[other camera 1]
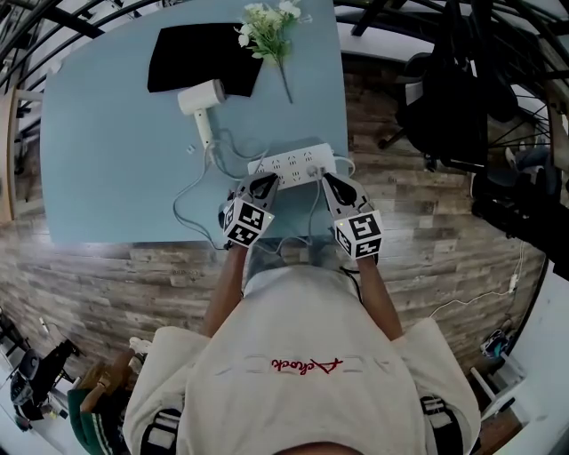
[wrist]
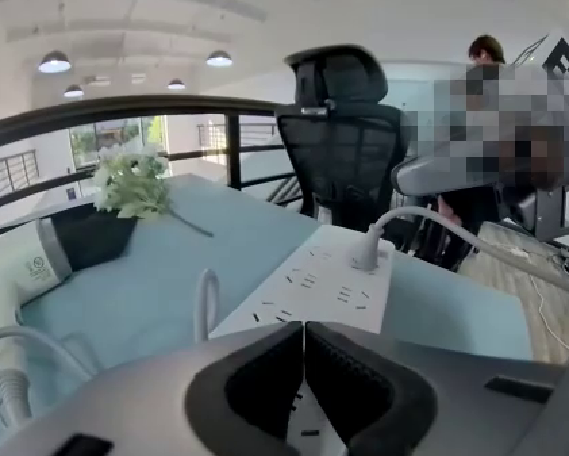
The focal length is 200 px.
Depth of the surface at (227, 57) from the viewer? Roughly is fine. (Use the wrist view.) Estimated at 328 centimetres.
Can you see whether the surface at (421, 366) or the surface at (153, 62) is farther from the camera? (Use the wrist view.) That's the surface at (153, 62).
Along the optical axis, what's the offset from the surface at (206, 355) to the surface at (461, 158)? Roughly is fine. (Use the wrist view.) The gap is 3 centimetres.
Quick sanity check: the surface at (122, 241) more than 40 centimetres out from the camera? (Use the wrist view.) No.
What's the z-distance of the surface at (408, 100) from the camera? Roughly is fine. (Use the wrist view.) 361 centimetres.
